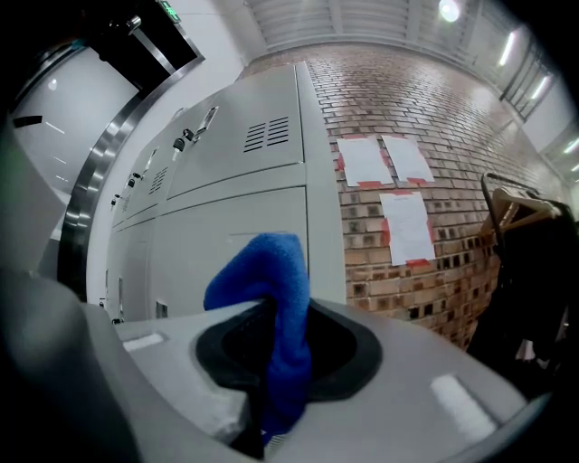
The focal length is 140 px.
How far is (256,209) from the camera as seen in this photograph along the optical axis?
143mm

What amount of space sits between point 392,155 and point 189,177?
0.81 meters

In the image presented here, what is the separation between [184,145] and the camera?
0.660 ft

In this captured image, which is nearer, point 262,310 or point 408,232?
point 262,310

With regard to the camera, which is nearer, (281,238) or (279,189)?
(281,238)

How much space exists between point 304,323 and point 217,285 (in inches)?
2.95

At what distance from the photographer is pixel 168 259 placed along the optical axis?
16.5 cm

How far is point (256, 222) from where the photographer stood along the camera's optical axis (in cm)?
13.9

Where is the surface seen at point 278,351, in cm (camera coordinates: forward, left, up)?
(8.1, 0.9, -8.9)

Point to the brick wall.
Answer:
(425, 117)

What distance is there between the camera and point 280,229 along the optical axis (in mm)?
131

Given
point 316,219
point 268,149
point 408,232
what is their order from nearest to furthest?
point 316,219
point 268,149
point 408,232

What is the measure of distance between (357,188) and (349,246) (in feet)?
0.84

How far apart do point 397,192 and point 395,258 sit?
286mm

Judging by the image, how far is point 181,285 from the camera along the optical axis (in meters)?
0.15

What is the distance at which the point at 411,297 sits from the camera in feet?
1.29

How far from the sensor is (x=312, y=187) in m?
0.13

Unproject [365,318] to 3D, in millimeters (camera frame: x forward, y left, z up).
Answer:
(63, -42, -49)
